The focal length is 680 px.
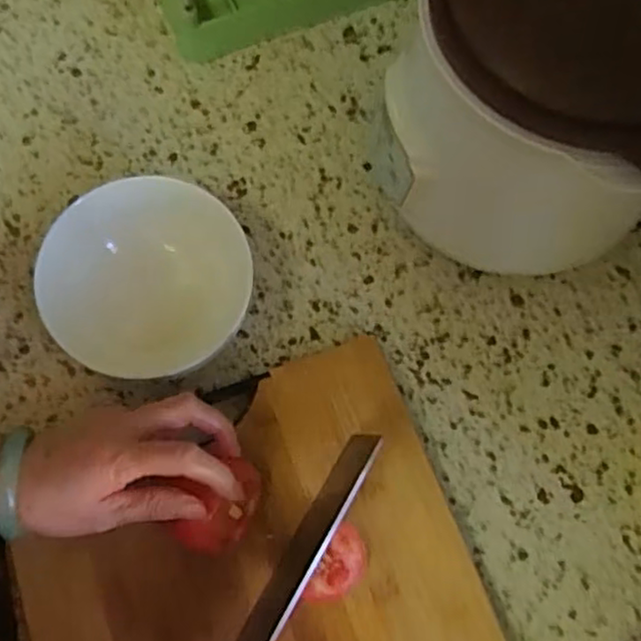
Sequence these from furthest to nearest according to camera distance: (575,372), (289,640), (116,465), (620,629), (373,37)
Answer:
(373,37), (575,372), (620,629), (289,640), (116,465)

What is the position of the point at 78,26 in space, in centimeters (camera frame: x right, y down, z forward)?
(-22.6, -27.5, 60.9)

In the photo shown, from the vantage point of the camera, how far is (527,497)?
0.51 meters

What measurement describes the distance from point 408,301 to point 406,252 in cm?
4.2

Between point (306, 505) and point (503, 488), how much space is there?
14.9 centimetres

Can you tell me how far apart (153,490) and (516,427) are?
27.4cm

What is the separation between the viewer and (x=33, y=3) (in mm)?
610

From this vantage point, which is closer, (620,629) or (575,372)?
(620,629)

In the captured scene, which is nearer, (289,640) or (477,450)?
(289,640)

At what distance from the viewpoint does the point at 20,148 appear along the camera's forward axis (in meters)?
0.57

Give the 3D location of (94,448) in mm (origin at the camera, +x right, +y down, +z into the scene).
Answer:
(-132, 74, 384)

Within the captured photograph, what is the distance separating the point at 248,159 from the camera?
576 millimetres

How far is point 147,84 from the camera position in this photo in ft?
1.95

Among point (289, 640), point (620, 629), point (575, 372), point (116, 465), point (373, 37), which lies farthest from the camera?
point (373, 37)

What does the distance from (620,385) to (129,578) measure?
1.267ft

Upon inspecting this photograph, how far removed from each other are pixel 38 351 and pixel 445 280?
0.33 meters

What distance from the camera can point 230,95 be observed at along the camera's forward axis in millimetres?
597

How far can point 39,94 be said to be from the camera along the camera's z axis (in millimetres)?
583

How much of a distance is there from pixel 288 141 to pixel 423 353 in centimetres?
21.6

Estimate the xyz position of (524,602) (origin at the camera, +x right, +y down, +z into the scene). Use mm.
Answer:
(138, 194, 485)

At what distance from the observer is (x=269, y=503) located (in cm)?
46.9

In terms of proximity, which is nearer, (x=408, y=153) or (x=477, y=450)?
(x=408, y=153)

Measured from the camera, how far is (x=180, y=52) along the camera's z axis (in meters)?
0.61
